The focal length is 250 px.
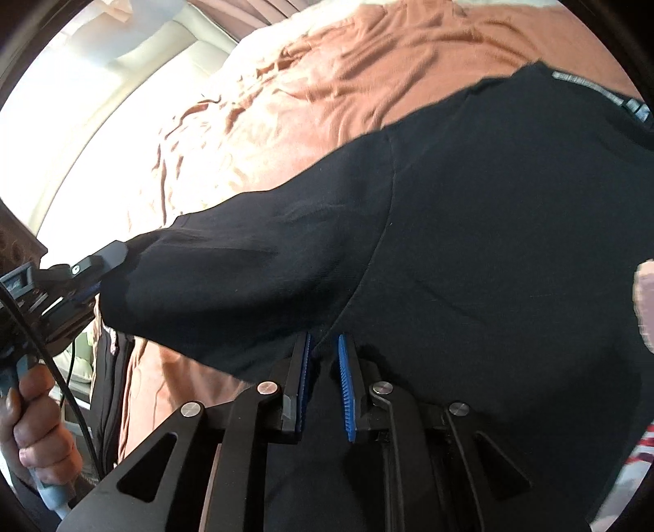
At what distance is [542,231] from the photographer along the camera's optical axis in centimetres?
9.5

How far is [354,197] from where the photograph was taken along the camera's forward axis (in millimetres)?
164

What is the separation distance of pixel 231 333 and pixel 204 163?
0.39 metres

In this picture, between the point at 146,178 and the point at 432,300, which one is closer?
the point at 432,300

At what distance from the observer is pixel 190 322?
135 mm

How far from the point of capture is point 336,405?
0.395ft

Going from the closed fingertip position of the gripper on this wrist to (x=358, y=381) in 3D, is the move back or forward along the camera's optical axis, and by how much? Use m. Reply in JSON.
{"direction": "back", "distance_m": 0.042}

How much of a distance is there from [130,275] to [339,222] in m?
0.13

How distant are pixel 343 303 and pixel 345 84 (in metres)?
0.27

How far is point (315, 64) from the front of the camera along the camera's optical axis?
1.074ft

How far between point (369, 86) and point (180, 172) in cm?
39.6

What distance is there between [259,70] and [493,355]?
68.9 centimetres

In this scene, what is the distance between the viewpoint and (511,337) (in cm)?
9.1

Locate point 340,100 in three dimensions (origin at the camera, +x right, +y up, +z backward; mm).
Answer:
(21, 206, -253)

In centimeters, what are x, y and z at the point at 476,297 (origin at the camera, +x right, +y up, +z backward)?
(7.1, -0.7, -10.7)

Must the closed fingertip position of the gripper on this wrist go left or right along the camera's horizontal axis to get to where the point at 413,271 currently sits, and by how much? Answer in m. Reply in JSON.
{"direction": "right", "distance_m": 0.045}

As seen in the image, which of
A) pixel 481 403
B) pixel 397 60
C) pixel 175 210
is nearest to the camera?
pixel 481 403

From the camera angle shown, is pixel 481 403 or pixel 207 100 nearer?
pixel 481 403

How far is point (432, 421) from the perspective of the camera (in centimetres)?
7.0

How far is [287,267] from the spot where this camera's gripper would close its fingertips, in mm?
53

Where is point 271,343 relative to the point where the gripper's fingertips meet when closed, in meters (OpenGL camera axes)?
(-0.030, 0.001, -0.018)

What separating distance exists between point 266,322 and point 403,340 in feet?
0.24

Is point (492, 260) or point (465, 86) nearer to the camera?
point (492, 260)

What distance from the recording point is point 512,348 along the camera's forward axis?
8.9cm

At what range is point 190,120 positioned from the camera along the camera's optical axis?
0.48 m

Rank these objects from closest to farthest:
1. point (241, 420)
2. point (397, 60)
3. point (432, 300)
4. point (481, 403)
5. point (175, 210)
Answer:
point (241, 420) → point (481, 403) → point (432, 300) → point (397, 60) → point (175, 210)

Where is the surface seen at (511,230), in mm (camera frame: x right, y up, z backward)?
(94, 25, -106)
